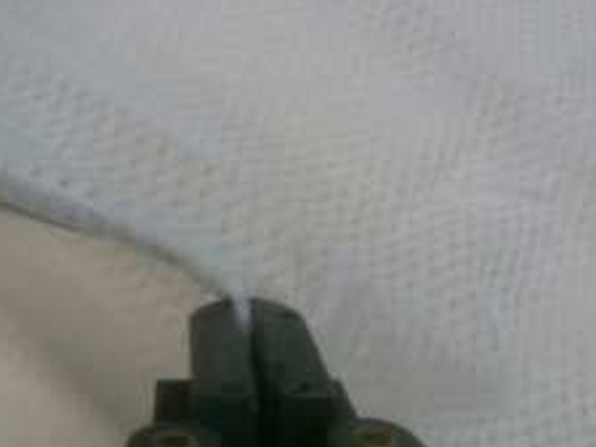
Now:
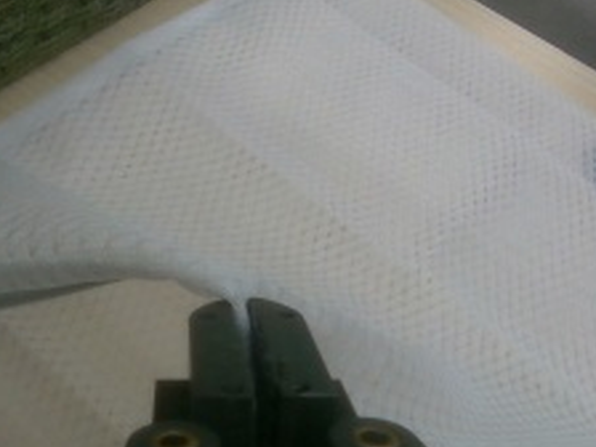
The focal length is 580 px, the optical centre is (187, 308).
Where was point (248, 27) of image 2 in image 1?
out of view
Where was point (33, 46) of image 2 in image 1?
out of view
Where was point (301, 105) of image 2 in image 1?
out of view
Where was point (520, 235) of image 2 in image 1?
out of view
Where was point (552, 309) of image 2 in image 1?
out of view
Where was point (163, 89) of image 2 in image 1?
out of view
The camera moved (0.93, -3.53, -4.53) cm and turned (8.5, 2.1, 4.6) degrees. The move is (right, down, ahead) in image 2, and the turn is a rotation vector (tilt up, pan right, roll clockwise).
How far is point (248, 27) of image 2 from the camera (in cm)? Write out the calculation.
In image 1: out of view, so can't triangulate
Estimated depth ≈ 34.4 cm
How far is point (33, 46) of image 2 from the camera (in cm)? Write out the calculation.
In image 1: out of view, so can't triangulate
Estimated depth ≈ 29.5 cm
